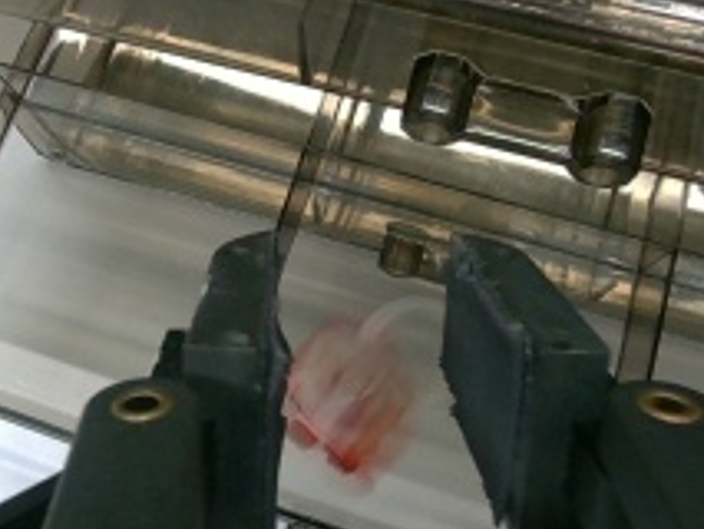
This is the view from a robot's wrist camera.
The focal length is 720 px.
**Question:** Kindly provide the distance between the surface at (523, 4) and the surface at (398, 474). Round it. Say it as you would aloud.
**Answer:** twelve centimetres

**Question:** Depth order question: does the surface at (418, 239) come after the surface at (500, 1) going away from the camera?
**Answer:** yes

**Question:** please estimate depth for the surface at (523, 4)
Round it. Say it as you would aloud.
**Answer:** nine centimetres

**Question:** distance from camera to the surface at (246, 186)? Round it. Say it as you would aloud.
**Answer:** nineteen centimetres

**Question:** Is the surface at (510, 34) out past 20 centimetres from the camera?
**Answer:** no

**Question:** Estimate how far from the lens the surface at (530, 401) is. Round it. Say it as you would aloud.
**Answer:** seven centimetres

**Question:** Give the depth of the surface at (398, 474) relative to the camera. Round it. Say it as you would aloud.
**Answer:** seventeen centimetres

